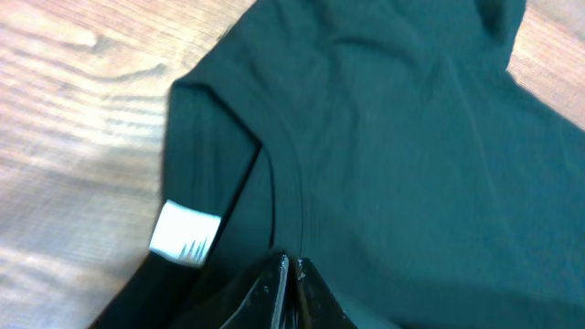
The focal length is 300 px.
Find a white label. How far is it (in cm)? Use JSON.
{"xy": [186, 229], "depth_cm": 17.1}
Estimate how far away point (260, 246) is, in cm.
18.4
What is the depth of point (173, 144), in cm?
17.8
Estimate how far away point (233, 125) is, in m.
0.20
